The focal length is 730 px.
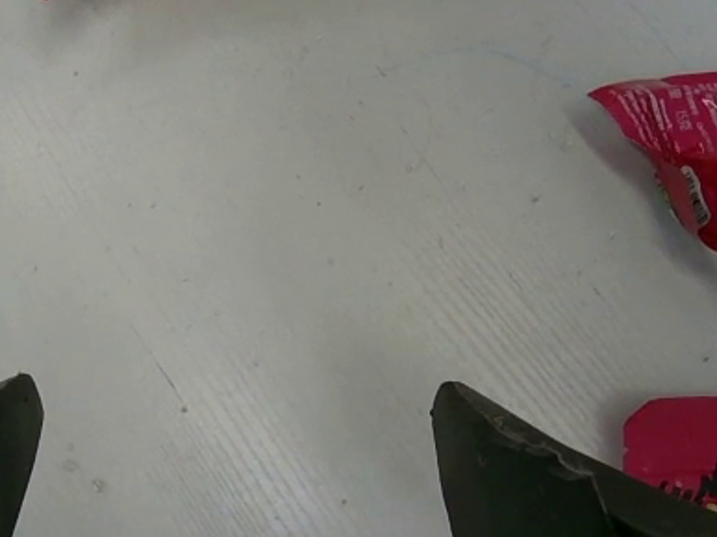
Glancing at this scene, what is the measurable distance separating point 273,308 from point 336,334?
0.027 m

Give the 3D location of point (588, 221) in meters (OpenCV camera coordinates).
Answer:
(0.084, -0.017, 0.282)

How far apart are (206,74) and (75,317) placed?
0.380 ft

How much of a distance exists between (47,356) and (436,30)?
207mm

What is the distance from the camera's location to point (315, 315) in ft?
0.936

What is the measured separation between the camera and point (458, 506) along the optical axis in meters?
0.134

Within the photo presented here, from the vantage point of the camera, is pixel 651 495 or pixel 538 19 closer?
pixel 651 495

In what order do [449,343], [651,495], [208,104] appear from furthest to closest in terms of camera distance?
[208,104], [449,343], [651,495]

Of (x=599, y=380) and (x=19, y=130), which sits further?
(x=19, y=130)

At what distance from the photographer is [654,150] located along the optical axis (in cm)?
26.1

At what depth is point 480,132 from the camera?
290mm

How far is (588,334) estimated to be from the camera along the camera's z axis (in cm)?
27.6

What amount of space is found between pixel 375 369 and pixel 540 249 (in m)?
0.076

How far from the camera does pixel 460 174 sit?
288 mm

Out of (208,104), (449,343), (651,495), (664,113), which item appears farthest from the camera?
(208,104)

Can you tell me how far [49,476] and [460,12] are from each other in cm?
25.2

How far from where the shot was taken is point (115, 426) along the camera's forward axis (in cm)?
28.6

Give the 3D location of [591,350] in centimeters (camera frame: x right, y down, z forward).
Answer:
(8.4, 3.0, 27.5)

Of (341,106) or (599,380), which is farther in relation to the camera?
(341,106)

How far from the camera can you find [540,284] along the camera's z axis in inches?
11.02

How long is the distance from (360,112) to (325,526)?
16.3 cm

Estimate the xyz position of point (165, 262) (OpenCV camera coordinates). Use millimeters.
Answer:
(-80, -3, 294)

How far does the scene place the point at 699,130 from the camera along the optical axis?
260 millimetres
